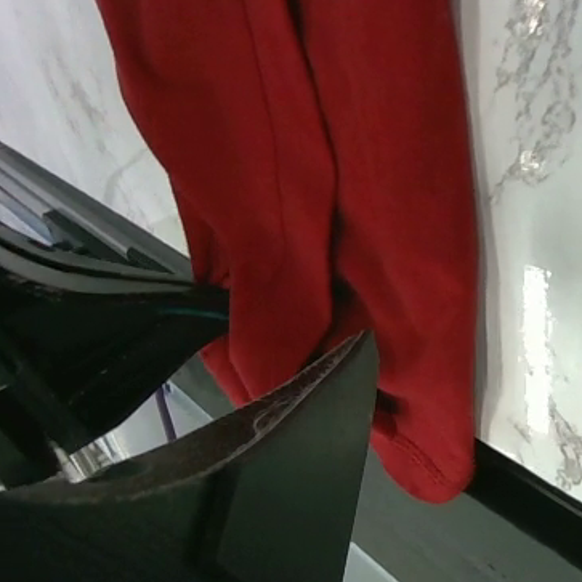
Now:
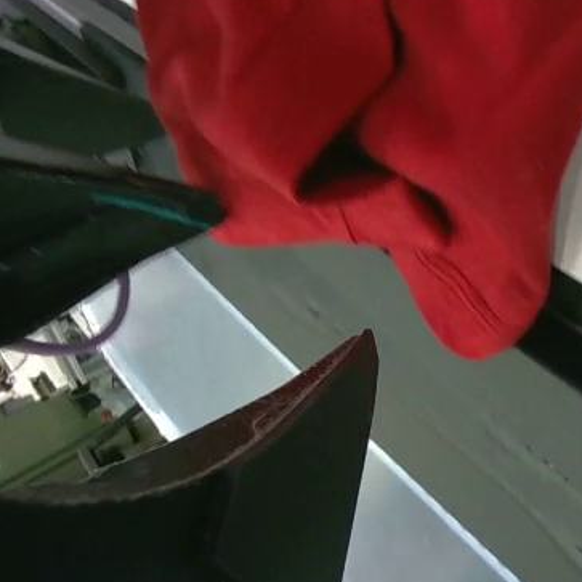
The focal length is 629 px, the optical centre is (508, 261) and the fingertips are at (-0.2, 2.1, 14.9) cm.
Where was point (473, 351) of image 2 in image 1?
[434, 499]
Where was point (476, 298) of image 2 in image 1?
[428, 463]
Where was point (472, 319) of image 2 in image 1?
[428, 477]
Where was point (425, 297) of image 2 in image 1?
[393, 464]
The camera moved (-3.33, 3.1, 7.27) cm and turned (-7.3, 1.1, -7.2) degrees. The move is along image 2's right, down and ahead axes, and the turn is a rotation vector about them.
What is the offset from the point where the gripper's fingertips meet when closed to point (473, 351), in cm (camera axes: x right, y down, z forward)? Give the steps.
Match in image 1: (434, 499)
Lens distortion: small
Without the rotation = (434, 499) rotated by (7.3, -1.1, 7.2) degrees = (401, 401)
Shift in x = 401 − 473 = -72 px
Pixels from centre = 401 − 508 = -107 px
Depth = (focal length × move right − pixels from centre × move ahead) / shift = (629 × (-3.33) − (-107) × 7.27) / (-72) = (-2094.57 − (-777.89)) / (-72) = -1316.68 / (-72) = 18.3 cm
Right of the camera = (x − centre x) × depth / focal length = (473 − 508) × 18.3 / 629 = -1.0 cm
Down from the camera = (y − centre y) × depth / focal length = (351 − 261) × 18.3 / 629 = 2.6 cm
Offset = (right, down, depth) − fingertips = (-1.0, 2.6, 18.3) − (-0.2, 2.1, 14.9) = (-0.8, 0.5, 3.4) cm
If I closed now, would that point be between the fingertips? no
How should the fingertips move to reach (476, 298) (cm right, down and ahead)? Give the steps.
Match in image 1: (428, 463)
Lens distortion: small
Without the rotation = (428, 463) rotated by (7.3, -1.1, 7.2) degrees = (399, 366)
Shift in x = 399 − 476 = -77 px
Pixels from centre = 399 − 508 = -109 px
Depth = (focal length × move right − pixels from centre × move ahead) / shift = (629 × (-3.33) − (-109) × 7.27) / (-77) = (-2094.57 − (-792.43)) / (-77) = -1302.14 / (-77) = 16.9 cm
Right of the camera = (x − centre x) × depth / focal length = (476 − 508) × 16.9 / 629 = -0.9 cm
Down from the camera = (y − centre y) × depth / focal length = (298 − 261) × 16.9 / 629 = 1.0 cm
Offset = (right, down, depth) − fingertips = (-0.9, 1.0, 16.9) − (-0.2, 2.1, 14.9) = (-0.7, -1.1, 2.0) cm
If I closed now, would that point be between the fingertips? no
